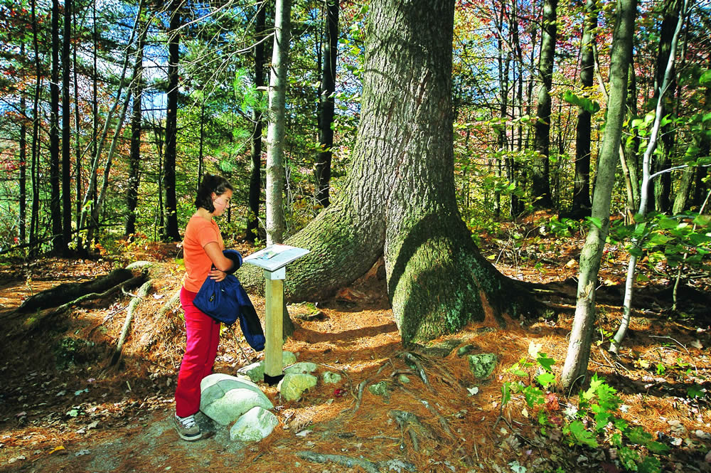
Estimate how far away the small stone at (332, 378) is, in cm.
361.5
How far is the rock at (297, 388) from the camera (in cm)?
346.9
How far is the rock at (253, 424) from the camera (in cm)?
296.9
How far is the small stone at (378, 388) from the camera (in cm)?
334.2
